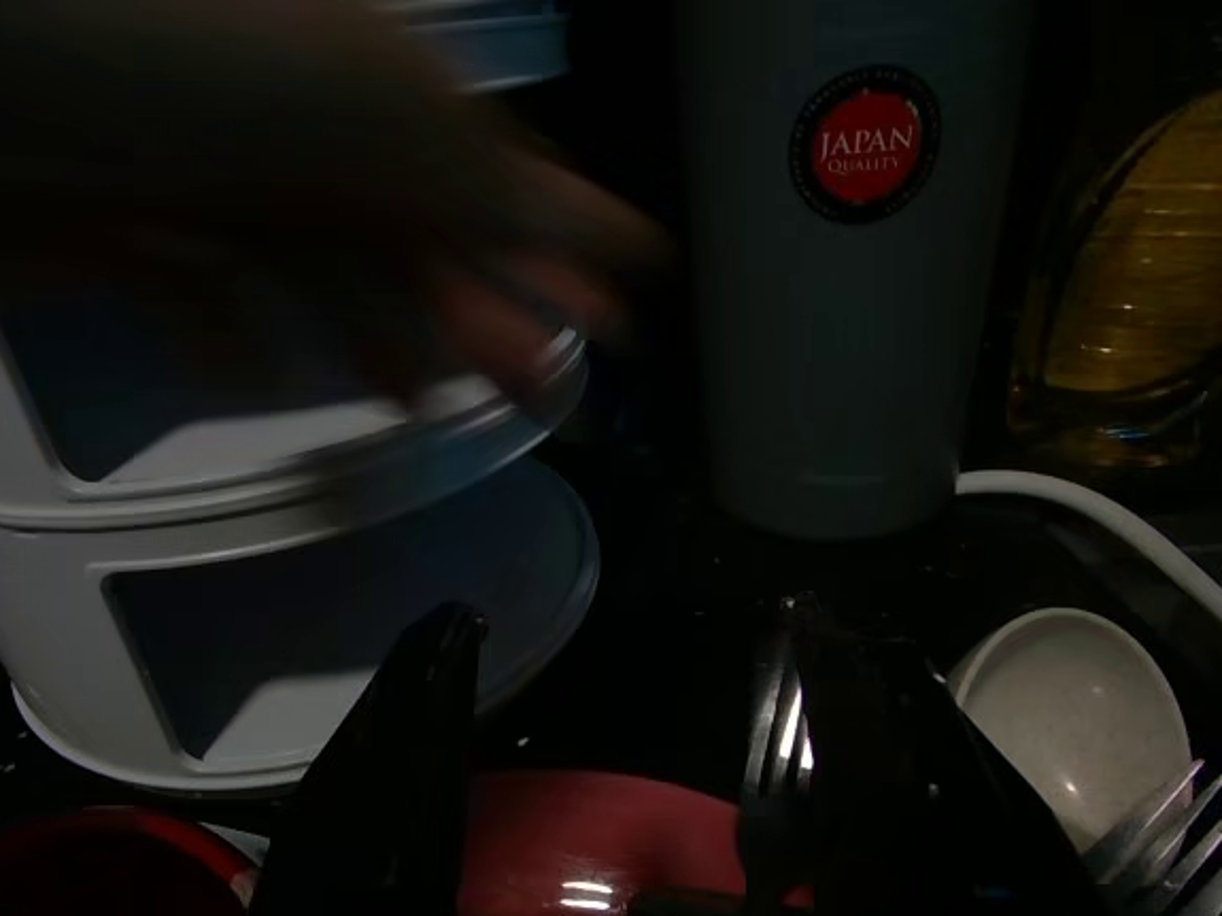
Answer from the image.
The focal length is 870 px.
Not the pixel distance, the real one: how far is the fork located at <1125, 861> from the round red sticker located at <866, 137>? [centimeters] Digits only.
21.3
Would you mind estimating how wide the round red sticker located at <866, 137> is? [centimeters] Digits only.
4.3
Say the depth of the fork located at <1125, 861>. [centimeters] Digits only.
20.6
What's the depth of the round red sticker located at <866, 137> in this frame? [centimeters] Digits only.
26.8
